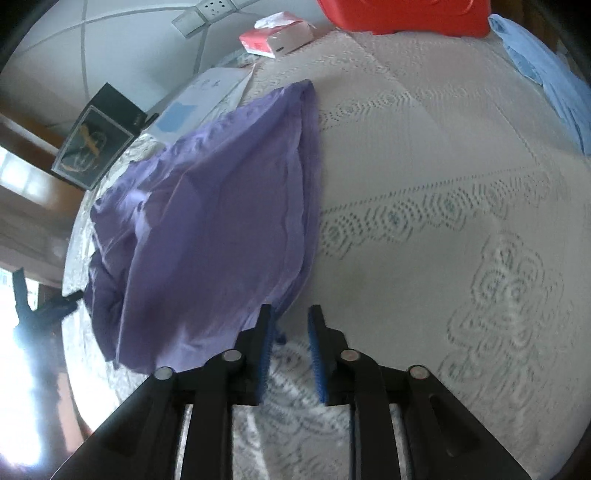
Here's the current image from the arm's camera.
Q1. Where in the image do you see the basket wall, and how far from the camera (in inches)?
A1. No basket wall in view, so I can't say.

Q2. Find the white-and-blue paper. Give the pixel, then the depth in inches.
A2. (199,96), 12.1 in

